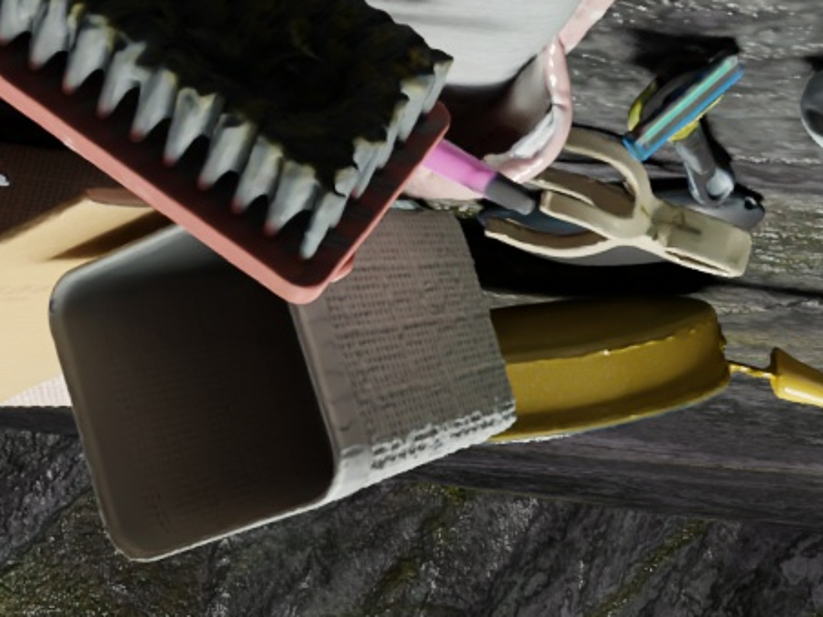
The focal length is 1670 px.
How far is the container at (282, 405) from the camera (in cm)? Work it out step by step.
Endpoints: (76, 423), (482, 293)
Real size ~ 13.5 cm
Size in the image = sqrt((482 - 76)**2 + (423 - 293)**2) = 426 px
Distance = focal length * real size / size in the image = 1670 * 13.5 / 426 = 52.9 cm
